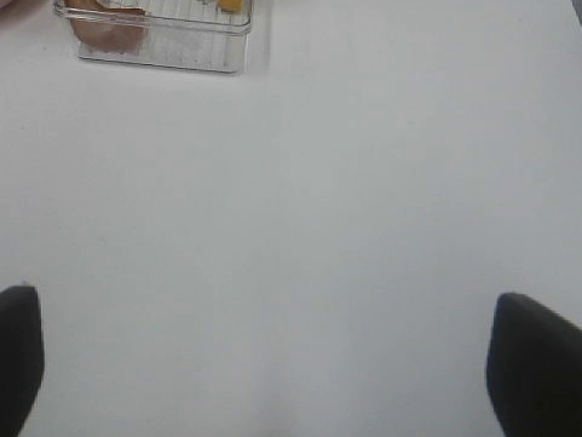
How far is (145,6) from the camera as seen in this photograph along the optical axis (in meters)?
0.464

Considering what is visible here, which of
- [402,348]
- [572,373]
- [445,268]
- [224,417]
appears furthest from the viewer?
[445,268]

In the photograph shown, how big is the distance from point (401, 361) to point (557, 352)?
0.254 metres

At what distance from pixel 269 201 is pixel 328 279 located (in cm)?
6.3

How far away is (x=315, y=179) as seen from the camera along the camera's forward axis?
401 mm

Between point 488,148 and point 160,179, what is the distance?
230mm

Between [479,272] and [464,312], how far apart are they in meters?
0.030

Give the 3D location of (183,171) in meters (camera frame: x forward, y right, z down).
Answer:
(0.391, -0.070, -0.031)

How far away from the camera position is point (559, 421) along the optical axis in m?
0.102

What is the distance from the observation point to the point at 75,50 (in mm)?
431

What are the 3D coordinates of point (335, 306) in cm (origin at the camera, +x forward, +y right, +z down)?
(35.8, 2.6, 5.1)

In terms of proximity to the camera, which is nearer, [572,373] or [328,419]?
[572,373]

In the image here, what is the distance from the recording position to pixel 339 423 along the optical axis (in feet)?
1.071

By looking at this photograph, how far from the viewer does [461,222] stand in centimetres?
39.9

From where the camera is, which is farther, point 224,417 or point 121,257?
point 121,257

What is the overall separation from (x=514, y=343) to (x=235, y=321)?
0.805 ft

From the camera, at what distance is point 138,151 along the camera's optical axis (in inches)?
15.53

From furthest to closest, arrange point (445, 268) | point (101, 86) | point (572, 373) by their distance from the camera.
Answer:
point (101, 86), point (445, 268), point (572, 373)

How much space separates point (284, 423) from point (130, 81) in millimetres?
253

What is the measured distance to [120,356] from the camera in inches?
12.92

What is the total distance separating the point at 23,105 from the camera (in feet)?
1.319

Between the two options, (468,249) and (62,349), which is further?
(468,249)

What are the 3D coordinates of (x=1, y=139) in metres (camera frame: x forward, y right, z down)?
(0.386, -0.188, -0.051)
